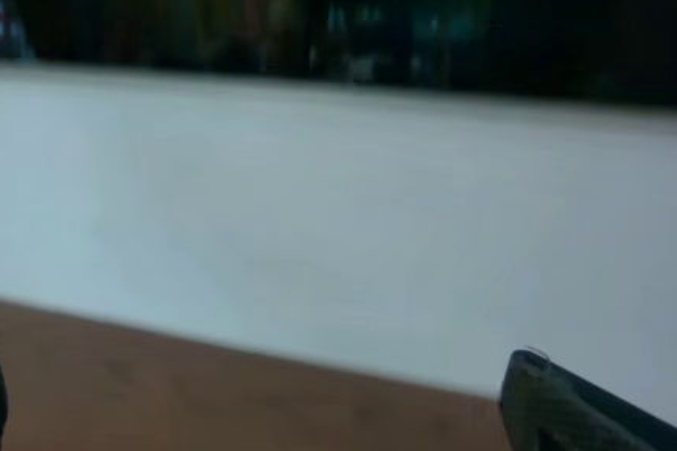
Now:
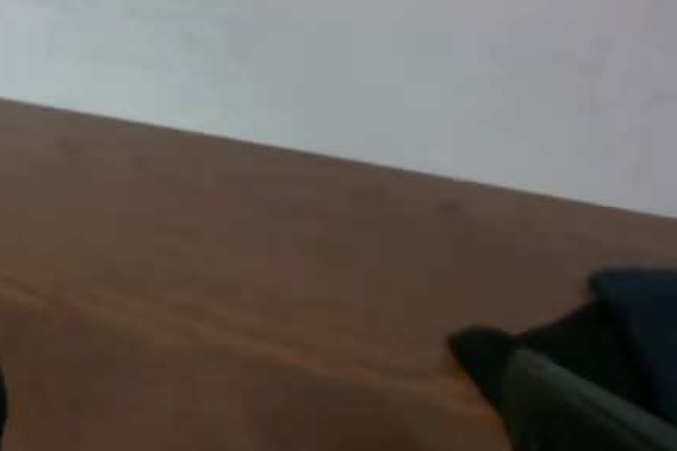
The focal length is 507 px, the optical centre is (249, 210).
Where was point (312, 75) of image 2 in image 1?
[314, 302]
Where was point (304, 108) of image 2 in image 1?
[309, 326]
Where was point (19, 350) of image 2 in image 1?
out of view
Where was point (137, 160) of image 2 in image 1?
[170, 378]
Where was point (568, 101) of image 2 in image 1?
[530, 326]
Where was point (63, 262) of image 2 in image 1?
out of view
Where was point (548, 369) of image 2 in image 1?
on the gripper
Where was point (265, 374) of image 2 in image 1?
out of view
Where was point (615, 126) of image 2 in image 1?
[573, 347]
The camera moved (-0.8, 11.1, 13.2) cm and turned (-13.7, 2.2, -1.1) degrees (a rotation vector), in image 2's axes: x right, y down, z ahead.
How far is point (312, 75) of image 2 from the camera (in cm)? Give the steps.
In image 1: (314, 302)
Lens distortion: small
Without the rotation = (314, 302) rotated by (13.7, -2.2, 1.1) degrees = (293, 181)
Disparity in y = 181 - 75 = 106 px
Pixels from centre = 181 - 210 = -29 px
Depth = (focal length * move down - pixels from centre * move ahead) / disparity = (507 * 11.1 - (-29) * 13.2) / 106 = (5627.7 - (-382.8)) / 106 = 6010.5 / 106 = 56.7 cm
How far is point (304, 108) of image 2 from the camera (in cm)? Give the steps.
In image 1: (309, 326)
Lens distortion: small
Without the rotation = (309, 326) rotated by (13.7, -2.2, 1.1) degrees = (287, 204)
Disparity in y = 204 - 108 = 96 px
Pixels from centre = 204 - 210 = -6 px
Depth = (focal length * move down - pixels from centre * move ahead) / disparity = (507 * 11.1 - (-6) * 13.2) / 96 = (5627.7 - (-79.2)) / 96 = 5706.9 / 96 = 59.4 cm
